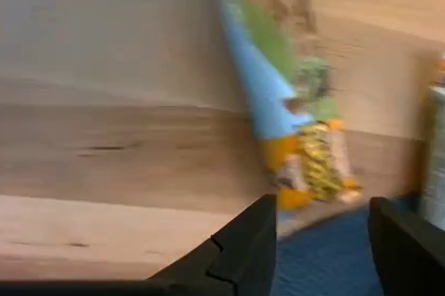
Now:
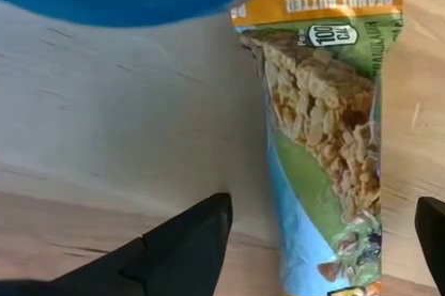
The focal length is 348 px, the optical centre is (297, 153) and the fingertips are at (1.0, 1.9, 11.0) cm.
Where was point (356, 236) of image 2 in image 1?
[307, 73]
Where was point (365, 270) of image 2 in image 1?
[323, 106]
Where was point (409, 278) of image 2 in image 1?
[362, 129]
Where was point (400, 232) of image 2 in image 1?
[345, 86]
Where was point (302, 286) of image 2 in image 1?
[270, 125]
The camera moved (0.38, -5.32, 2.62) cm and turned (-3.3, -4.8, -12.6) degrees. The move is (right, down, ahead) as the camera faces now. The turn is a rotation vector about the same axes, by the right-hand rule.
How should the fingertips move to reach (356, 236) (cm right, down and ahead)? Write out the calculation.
Match in image 1: (307, 73)
Lens distortion: small
Without the rotation = (307, 73) rotated by (3.3, 4.8, 12.6) degrees = (356, 58)
Disparity in y = 58 - 236 = -178 px
Pixels from centre = 58 - 153 = -95 px
Depth = (focal length * move down - pixels from centre * move ahead) / disparity = (348 * (-5.32) - (-95) * 2.62) / (-178) = (-1851.36 - (-248.9)) / (-178) = -1602.46 / (-178) = 9.0 cm
Right of the camera = (x - centre x) * depth / focal length = (356 - 297) * 9.0 / 348 = 1.5 cm
Down from the camera = (y - centre y) * depth / focal length = (236 - 153) * 9.0 / 348 = 2.1 cm
Offset = (right, down, depth) - fingertips = (1.5, 2.1, 9.0) - (1.0, 1.9, 11.0) = (0.5, 0.2, -2.0) cm
Would the fingertips close on that exact spot? yes
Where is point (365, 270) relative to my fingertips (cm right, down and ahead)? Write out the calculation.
Match in image 1: (323, 106)
Lens distortion: small
Without the rotation = (323, 106) rotated by (3.3, 4.8, 12.6) degrees = (365, 95)
Disparity in y = 95 - 270 = -175 px
Pixels from centre = 95 - 153 = -58 px
Depth = (focal length * move down - pixels from centre * move ahead) / disparity = (348 * (-5.32) - (-58) * 2.62) / (-175) = (-1851.36 - (-151.96)) / (-175) = -1699.4 / (-175) = 9.7 cm
Right of the camera = (x - centre x) * depth / focal length = (365 - 297) * 9.7 / 348 = 1.9 cm
Down from the camera = (y - centre y) * depth / focal length = (270 - 153) * 9.7 / 348 = 3.3 cm
Offset = (right, down, depth) - fingertips = (1.9, 3.3, 9.7) - (1.0, 1.9, 11.0) = (0.9, 1.4, -1.3) cm
Would the fingertips close on that exact spot? yes
